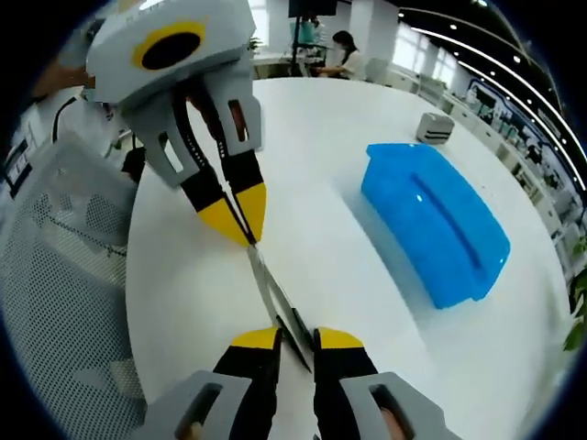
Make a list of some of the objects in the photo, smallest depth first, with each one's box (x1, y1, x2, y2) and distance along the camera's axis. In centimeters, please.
blue plastic box: [361, 144, 510, 309], 16.8 cm
small gray box: [416, 113, 455, 145], 27.0 cm

